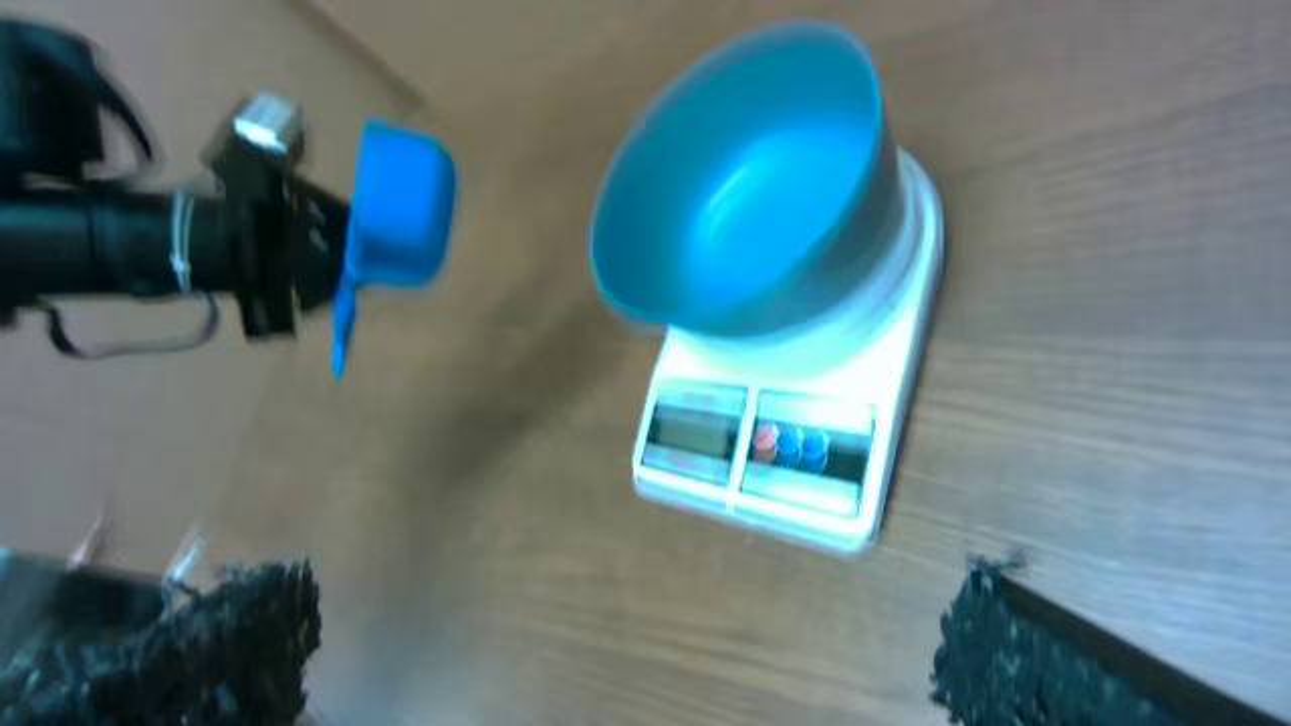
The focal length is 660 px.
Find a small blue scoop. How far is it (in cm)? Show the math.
Pixel: (406, 180)
Opposite edges: (347, 248), (441, 263)
Apparent span = √((441 - 347)² + (263 - 248)²) = 95 px
Actual span ≈ 4.6 cm
Depth = focal length · actual span / apparent span = 660 · 4.6 / 95 = 32.0 cm
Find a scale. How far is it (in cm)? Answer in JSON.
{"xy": [773, 416], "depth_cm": 34.0}
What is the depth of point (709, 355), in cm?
38.0
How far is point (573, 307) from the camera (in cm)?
52.4
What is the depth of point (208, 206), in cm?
32.4
